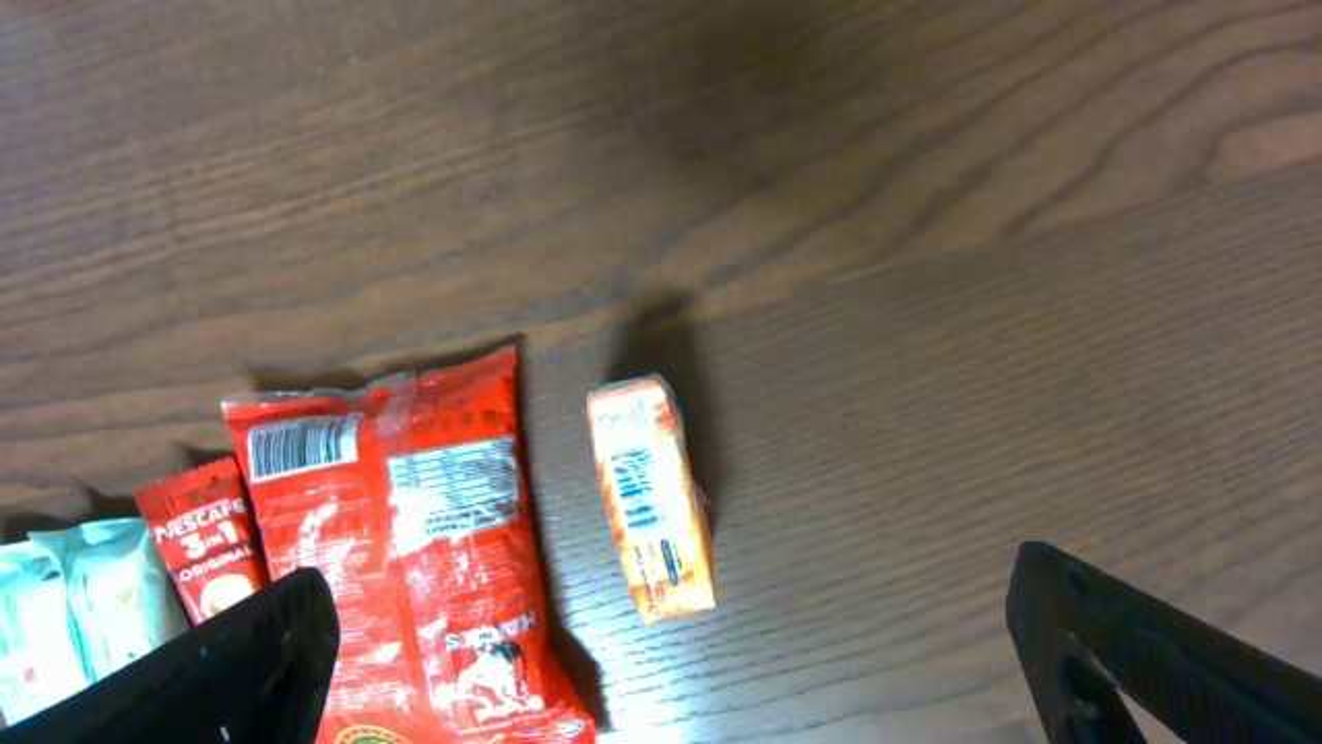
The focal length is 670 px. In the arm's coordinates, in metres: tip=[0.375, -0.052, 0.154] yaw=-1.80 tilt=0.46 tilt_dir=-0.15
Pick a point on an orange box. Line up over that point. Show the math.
Orange box: at (653, 503)
Going straight down, the gripper lands at: (669, 493)
Offset right in the picture ~ -0.004 m
Offset up in the picture ~ -0.003 m
Picture right, in the arm's axes = (cos(yaw), sin(yaw)) = (cos(-1.80), sin(-1.80)) = (-0.227, -0.974)
Picture up, in the arm's axes = (-sin(yaw), cos(yaw)) = (0.974, -0.227)
Move = offset right * picture right + offset up * picture up = -0.004 * (-0.227, -0.974) + (-0.003) * (0.974, -0.227) = (-0.002, 0.005) m
Goal = tip + move = (0.375, -0.052) + (-0.002, 0.005) = (0.373, -0.047) m
Length of the move = sqrt((-0.002)**2 + 0.005**2) = 0.005 m
Lined up before the move (within 0.02 m)? 0.005 < 0.02, so yes
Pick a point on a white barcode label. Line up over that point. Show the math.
White barcode label: at (300, 445)
Going straight down, the gripper lands at: (669, 493)
Offset right in the picture ~ -0.130 m
Offset up in the picture ~ 0.012 m
Picture right, in the arm's axes = (cos(yaw), sin(yaw)) = (cos(-1.80), sin(-1.80)) = (-0.227, -0.974)
Picture up, in the arm's axes = (-sin(yaw), cos(yaw)) = (0.974, -0.227)
Move = offset right * picture right + offset up * picture up = -0.130 * (-0.227, -0.974) + 0.012 * (0.974, -0.227) = (0.041, 0.124) m
Goal = tip + move = (0.375, -0.052) + (0.041, 0.124) = (0.416, 0.072) m
Length of the move = sqrt(0.041**2 + 0.124**2) = 0.131 m
Lined up before the move (within 0.02 m)? 0.131 >= 0.02, so no
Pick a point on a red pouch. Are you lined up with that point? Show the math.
Red pouch: at (195, 507)
Going straight down, the gripper lands at: (669, 493)
Offset right in the picture ~ -0.172 m
Offset up in the picture ~ -0.011 m
Picture right, in the arm's axes = (cos(yaw), sin(yaw)) = (cos(-1.80), sin(-1.80)) = (-0.227, -0.974)
Picture up, in the arm's axes = (-sin(yaw), cos(yaw)) = (0.974, -0.227)
Move = offset right * picture right + offset up * picture up = -0.172 * (-0.227, -0.974) + (-0.011) * (0.974, -0.227) = (0.028, 0.170) m
Goal = tip + move = (0.375, -0.052) + (0.028, 0.170) = (0.403, 0.118) m
Length of the move = sqrt(0.028**2 + 0.170**2) = 0.172 m
Lined up (within 0.02 m)? 0.172 >= 0.02, so no
